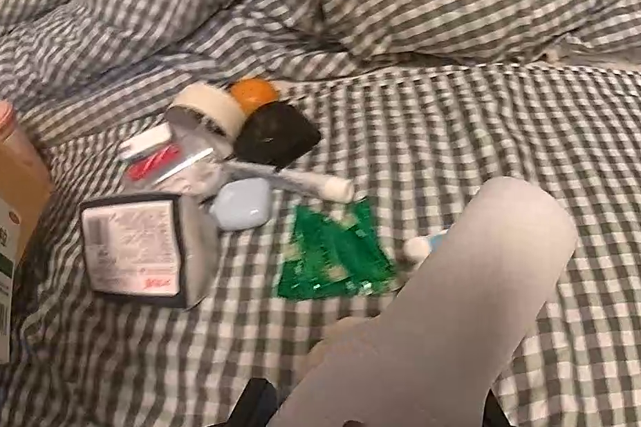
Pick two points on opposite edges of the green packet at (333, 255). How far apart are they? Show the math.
True size ≈ 5.8 cm
Endpoints: (330, 212), (337, 297)
Size in pixels = sqrt((337 - 330)^2 + (297 - 212)^2) = 85 px
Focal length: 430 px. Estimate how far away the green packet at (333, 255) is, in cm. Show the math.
Distance from the camera = focal length * true size / size in pixels = 430 * 5.8 / 85 = 29.3 cm
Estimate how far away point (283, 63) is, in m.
0.451
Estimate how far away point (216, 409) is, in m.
0.246
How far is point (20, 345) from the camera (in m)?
0.287
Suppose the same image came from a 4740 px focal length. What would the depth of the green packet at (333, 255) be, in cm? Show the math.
Distance from the camera = focal length * true size / size in pixels = 4740 * 5.8 / 85 = 323.4 cm
